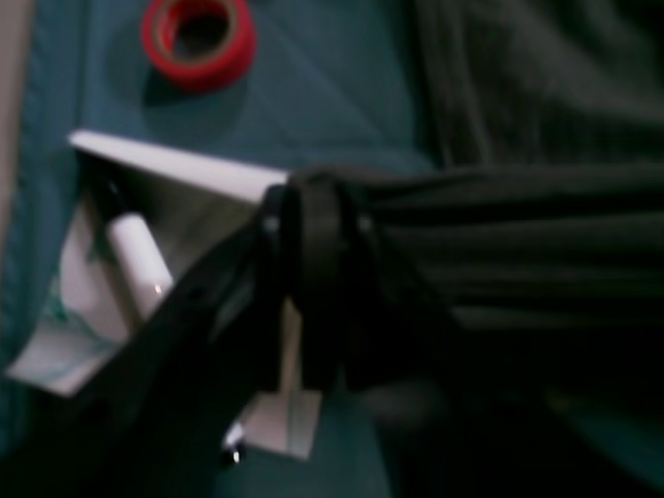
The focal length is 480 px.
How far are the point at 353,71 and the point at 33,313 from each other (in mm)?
170

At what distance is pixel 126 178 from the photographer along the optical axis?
0.656 ft

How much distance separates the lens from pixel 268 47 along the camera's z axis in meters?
0.21

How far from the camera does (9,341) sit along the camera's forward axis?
0.657 ft

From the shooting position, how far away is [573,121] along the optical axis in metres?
0.19

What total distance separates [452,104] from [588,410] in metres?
0.12

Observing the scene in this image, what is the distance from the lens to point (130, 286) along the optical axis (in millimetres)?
188

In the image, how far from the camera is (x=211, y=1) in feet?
0.67

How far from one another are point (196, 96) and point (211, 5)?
0.125 ft

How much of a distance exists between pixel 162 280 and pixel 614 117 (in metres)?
0.18

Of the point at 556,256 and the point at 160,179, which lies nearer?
the point at 556,256

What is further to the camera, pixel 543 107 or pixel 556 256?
pixel 543 107

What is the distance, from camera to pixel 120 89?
21.6cm

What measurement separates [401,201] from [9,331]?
174mm

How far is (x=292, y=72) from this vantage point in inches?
8.18

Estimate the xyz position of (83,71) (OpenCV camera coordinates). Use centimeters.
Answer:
(-11.6, -8.2, 22.1)

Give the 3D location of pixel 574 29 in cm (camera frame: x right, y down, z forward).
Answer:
(9.8, -8.8, 20.0)

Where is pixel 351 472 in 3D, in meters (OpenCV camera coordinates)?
(0.007, 0.084, 0.178)

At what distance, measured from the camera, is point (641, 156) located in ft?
0.59

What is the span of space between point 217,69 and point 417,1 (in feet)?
0.29
